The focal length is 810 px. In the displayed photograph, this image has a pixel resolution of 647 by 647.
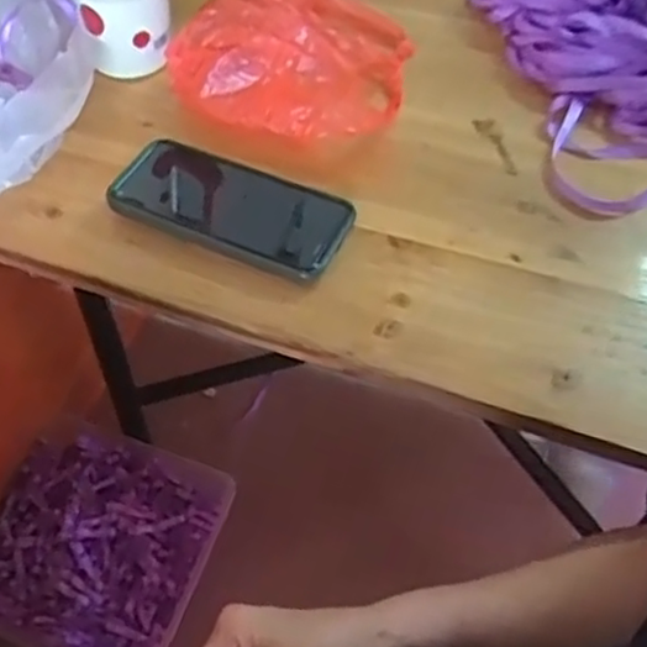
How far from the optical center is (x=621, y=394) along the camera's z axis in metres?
0.496

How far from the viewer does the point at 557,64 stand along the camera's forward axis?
63.8 cm

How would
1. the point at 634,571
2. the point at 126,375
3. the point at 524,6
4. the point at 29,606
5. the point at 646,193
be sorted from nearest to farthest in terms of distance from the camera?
1. the point at 634,571
2. the point at 646,193
3. the point at 524,6
4. the point at 29,606
5. the point at 126,375

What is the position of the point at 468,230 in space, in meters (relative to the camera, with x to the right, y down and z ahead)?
(0.098, -0.064, 0.568)

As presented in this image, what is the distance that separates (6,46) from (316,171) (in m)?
0.277

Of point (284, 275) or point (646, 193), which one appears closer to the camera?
point (284, 275)

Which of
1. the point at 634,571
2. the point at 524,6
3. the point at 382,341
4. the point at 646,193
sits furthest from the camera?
the point at 524,6

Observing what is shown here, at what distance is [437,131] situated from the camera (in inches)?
24.41

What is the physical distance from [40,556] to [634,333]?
2.609 ft

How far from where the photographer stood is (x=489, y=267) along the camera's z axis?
550 millimetres

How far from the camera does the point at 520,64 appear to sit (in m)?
0.665

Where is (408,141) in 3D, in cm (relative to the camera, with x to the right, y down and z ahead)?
(6.1, -13.6, 61.2)

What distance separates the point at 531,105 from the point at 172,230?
0.980 ft

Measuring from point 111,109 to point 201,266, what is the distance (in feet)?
0.622

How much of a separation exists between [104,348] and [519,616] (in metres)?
0.710

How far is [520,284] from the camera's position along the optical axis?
54.2cm

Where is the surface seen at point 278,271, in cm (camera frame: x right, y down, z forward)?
(-3.0, -3.5, 53.2)

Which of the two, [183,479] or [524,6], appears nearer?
[524,6]

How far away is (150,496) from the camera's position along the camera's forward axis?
1120 mm

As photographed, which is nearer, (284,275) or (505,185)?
(284,275)

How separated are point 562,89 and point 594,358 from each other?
0.757 feet

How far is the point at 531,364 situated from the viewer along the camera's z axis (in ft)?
1.660

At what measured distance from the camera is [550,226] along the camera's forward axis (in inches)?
22.55
